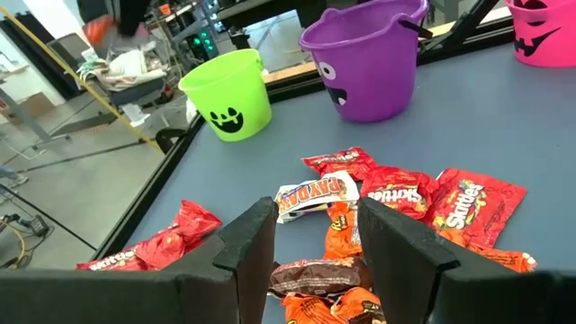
Query: distance from camera to the surface at (22, 44) in meters?
Result: 4.28 m
Query: Is it the case that the surface at (140, 183) is closer to the camera than the surface at (122, 145)?
Result: yes
Query: please estimate depth for the surface at (98, 209)
(Unit: meters)
Result: 2.27 m
Query: the depth at the surface at (49, 24) in meters?
Result: 3.94 m
Query: Based on this photo, what's the distance between the surface at (98, 209) and the surface at (122, 145) in meters?
Result: 1.10 m
Query: Is the gap between the camera and the surface at (495, 169) smaller than 0.2 m?
Result: no
Query: Find the distance between the surface at (347, 26) and the camera. (Unit: meters)
Result: 0.44 m
